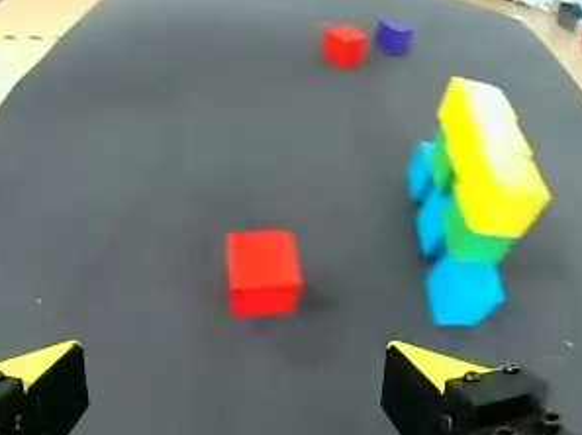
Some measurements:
Which object has the greater depth, the blue cube at pixel 465,290 or the purple cube at pixel 396,36?
The purple cube
need width of the red cube at pixel 265,277
Give it in meters. No need to be exact.
0.03 meters
Can you tell how far the red cube at pixel 265,277 is from the camera in meters? No need to be exact.
0.18 meters
